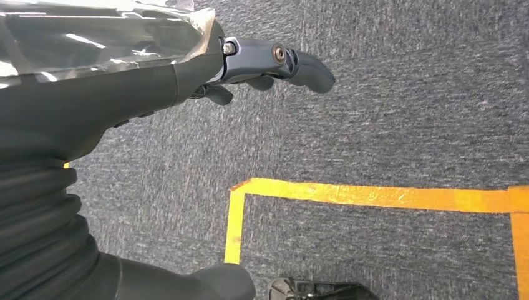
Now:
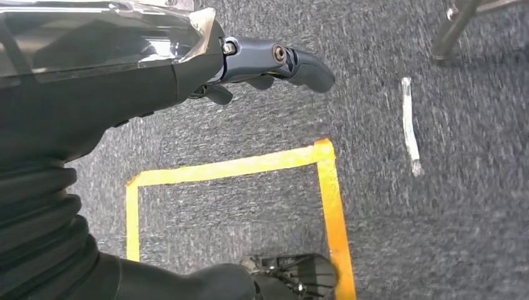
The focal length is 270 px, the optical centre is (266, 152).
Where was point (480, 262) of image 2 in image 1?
out of view
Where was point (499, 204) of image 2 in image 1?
out of view
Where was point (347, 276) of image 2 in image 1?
out of view
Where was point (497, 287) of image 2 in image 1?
out of view
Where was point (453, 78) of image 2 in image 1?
out of view
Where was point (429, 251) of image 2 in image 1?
out of view
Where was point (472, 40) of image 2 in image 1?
out of view
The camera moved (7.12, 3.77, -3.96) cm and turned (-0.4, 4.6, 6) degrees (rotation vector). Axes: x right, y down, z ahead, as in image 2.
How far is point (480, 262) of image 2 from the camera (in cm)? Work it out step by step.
Same point in image 1: out of view, so can't triangulate
Depth ≈ 44.8 cm
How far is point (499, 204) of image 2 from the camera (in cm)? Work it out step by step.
Same point in image 1: out of view, so can't triangulate
Depth ≈ 45.5 cm
